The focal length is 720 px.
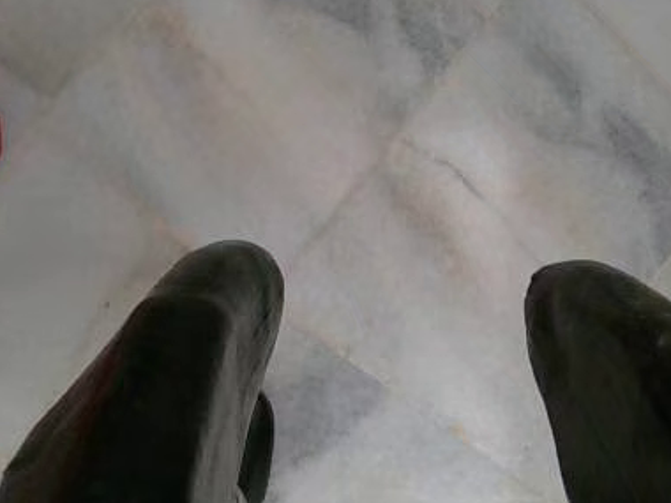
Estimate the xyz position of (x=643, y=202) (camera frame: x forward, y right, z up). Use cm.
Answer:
(71.2, 31.3, 5.0)

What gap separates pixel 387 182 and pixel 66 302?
324 millimetres

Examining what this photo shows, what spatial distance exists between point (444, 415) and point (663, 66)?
0.429 m

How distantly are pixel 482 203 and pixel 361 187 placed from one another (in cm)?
12.2

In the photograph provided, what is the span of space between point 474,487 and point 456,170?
30.5 cm

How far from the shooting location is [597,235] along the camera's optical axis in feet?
2.312

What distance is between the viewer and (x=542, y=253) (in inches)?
27.48

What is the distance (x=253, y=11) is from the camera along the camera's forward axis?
0.705 metres

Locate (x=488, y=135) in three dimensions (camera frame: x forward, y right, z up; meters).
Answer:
(0.708, 0.153, 0.117)

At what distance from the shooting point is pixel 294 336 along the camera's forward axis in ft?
2.208

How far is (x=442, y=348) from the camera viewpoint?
2.232 ft

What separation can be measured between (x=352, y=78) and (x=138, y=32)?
8.47 inches

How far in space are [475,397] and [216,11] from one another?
45.7cm

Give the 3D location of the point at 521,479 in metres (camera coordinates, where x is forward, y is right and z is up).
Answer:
(0.670, 0.176, -0.215)

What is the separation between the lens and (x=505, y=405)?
2.223 feet

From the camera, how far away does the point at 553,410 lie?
99 mm

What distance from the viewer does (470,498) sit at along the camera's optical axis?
26.20 inches

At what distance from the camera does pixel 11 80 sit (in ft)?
2.238
